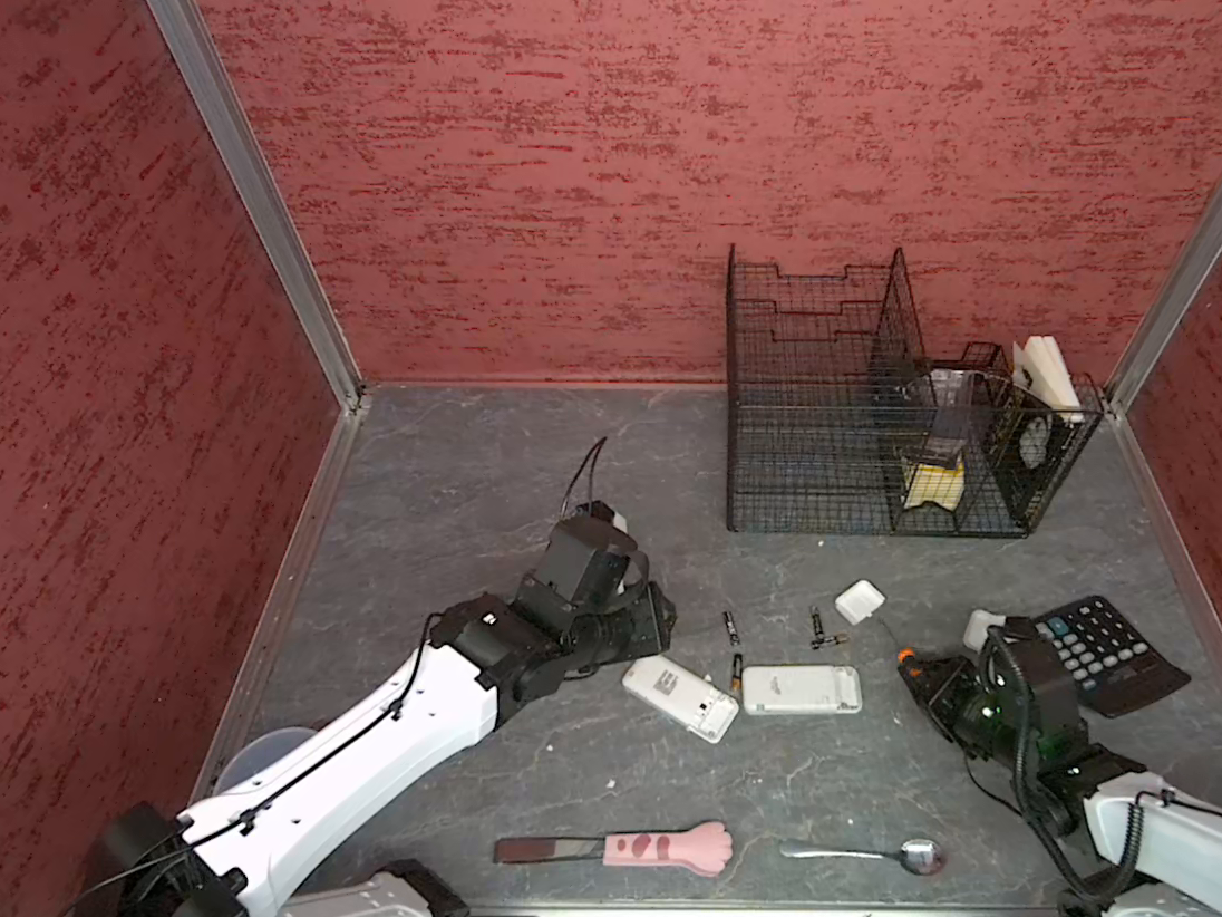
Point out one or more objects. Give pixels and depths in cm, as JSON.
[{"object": "black wire basket", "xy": [840, 421], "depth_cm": 120.5}, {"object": "white papers in basket", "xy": [1037, 365], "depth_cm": 99.8}, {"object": "pink cat paw knife", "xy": [706, 849], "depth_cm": 79.6}, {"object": "metal spoon", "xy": [923, 857], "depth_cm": 79.4}]
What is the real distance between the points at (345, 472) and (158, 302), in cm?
36.3
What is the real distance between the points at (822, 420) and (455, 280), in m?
0.564
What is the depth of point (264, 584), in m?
1.052
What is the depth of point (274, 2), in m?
0.851
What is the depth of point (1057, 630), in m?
0.965
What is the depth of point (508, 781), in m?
0.862
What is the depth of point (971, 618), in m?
0.987
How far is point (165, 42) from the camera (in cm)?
84.9
